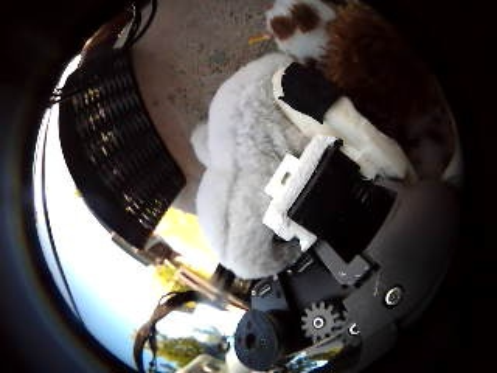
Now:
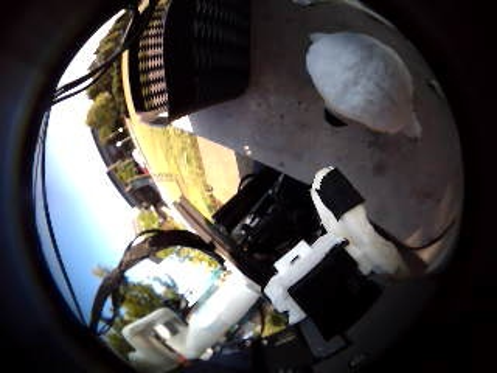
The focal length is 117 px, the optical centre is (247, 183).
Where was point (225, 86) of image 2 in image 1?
[162, 200]
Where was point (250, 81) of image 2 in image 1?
[184, 173]
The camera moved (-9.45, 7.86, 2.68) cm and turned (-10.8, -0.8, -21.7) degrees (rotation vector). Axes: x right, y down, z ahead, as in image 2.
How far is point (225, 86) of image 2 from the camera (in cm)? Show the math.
Match in image 1: (162, 200)
Lens distortion: too large to triangulate
Depth by eye ≈ 12.9 cm
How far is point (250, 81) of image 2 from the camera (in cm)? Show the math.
Match in image 1: (184, 173)
Lens distortion: too large to triangulate
Depth by eye ≈ 15.8 cm
